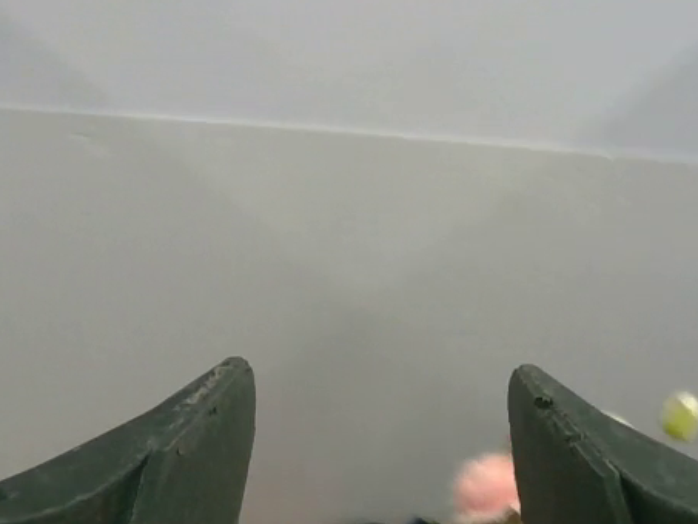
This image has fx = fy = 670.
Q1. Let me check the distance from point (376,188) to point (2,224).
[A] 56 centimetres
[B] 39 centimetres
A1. B

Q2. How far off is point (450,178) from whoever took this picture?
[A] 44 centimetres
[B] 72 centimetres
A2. B

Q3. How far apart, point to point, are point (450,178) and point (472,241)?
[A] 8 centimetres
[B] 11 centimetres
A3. A

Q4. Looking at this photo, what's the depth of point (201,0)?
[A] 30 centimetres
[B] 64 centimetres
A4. B

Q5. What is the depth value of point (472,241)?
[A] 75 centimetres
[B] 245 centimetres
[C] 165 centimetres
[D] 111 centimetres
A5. A

